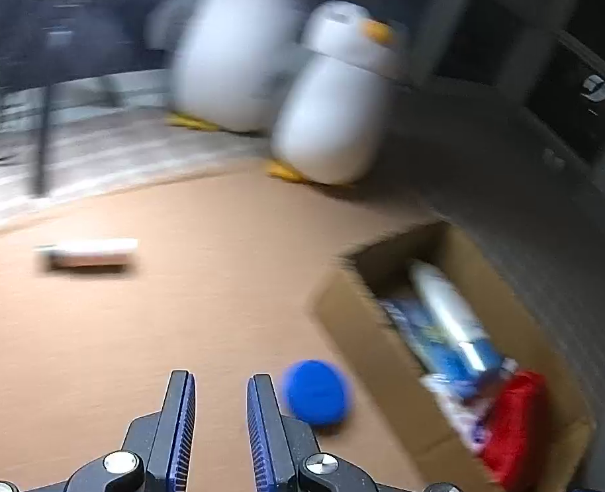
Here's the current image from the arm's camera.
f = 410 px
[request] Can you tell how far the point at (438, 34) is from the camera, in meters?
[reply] 0.803 m
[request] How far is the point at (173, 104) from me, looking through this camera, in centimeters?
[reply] 45.1 cm
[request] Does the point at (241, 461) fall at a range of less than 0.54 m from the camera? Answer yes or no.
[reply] Yes
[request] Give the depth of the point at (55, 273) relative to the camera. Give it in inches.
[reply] 10.6 in
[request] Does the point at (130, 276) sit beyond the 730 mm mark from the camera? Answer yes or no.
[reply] No
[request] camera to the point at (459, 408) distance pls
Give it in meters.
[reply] 0.277 m
